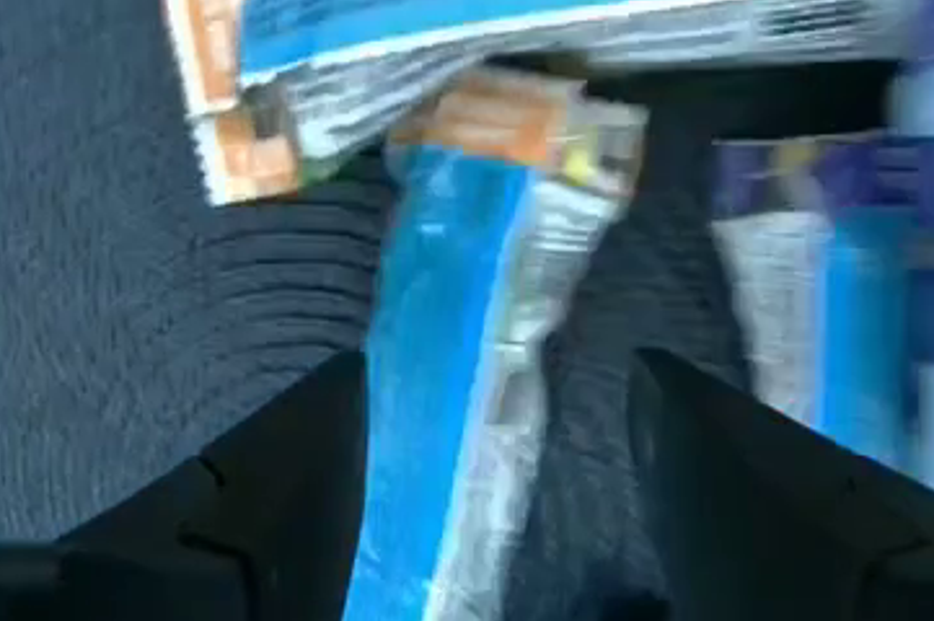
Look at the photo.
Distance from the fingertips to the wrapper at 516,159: 35 mm.
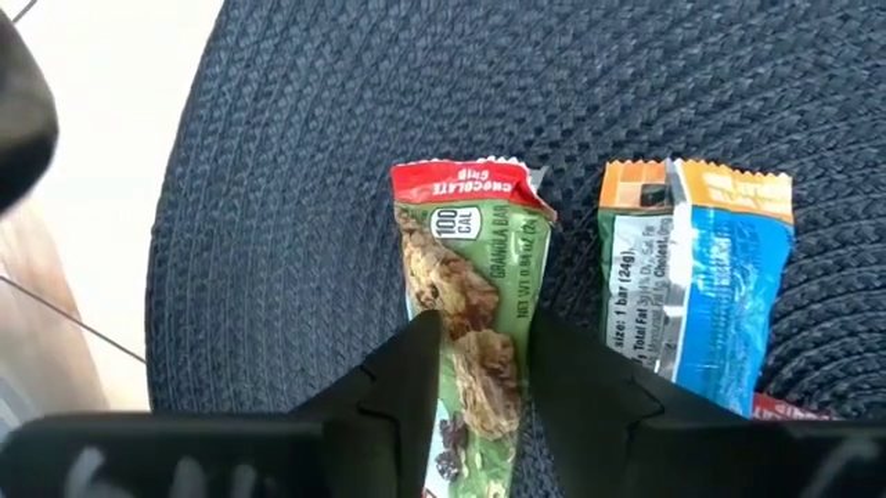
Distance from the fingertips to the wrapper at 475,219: 30 mm.
